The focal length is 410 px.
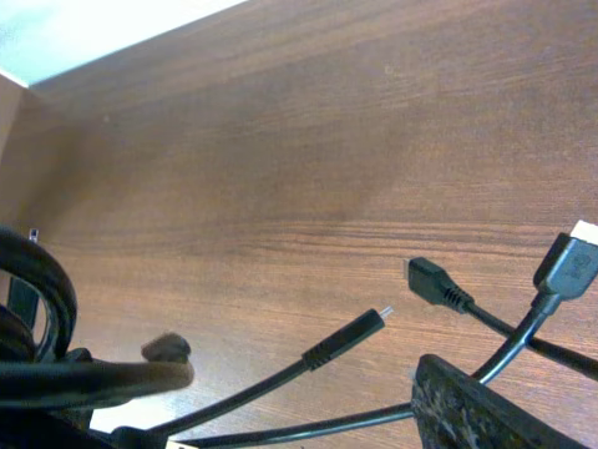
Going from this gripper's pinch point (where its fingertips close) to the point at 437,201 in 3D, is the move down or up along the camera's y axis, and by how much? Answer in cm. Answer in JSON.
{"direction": "up", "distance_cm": 5.7}

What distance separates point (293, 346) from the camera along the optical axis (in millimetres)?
431

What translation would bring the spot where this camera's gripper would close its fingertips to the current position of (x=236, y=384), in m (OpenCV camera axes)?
(-0.061, 0.144, 0.353)

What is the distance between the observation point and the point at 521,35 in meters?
0.43

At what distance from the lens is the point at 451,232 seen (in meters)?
0.40

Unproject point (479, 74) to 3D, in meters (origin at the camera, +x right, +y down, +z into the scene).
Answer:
(0.183, -0.154, 0.433)

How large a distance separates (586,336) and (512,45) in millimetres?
282

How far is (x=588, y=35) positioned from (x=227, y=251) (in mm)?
426

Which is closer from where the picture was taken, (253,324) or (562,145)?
(562,145)

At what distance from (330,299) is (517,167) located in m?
0.21

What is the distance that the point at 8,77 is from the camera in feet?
2.93

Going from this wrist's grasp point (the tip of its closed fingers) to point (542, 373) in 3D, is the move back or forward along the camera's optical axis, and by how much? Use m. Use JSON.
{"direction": "forward", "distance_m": 0.242}

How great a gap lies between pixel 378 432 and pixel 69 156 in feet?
2.35

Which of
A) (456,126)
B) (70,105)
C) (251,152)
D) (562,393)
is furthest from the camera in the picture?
(70,105)

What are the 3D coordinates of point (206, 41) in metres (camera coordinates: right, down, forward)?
(-0.154, -0.303, 0.656)

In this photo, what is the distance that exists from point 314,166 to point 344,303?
0.546 feet

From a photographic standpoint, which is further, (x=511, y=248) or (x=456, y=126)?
(x=456, y=126)

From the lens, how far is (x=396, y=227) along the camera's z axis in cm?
42.2

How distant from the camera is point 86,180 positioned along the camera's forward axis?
69.7 centimetres

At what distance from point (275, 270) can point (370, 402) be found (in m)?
0.17

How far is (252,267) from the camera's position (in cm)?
48.4

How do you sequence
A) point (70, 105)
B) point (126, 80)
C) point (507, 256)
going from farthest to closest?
point (70, 105) > point (126, 80) > point (507, 256)

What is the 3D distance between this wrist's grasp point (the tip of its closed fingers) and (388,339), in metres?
0.32

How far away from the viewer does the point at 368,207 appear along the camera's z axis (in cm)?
44.3

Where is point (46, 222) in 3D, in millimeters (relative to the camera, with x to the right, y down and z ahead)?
(-474, -4, 713)

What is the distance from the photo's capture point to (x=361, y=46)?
510 millimetres
